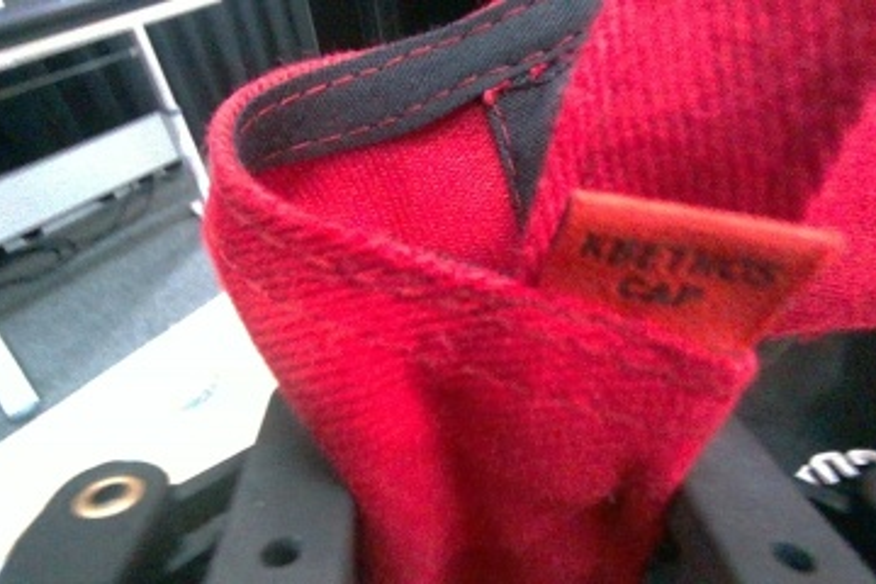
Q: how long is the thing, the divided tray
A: I can't spot any divided tray.
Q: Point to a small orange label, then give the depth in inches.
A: (677, 261), 2.0 inches
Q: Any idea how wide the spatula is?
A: I don't see any spatula in this image.
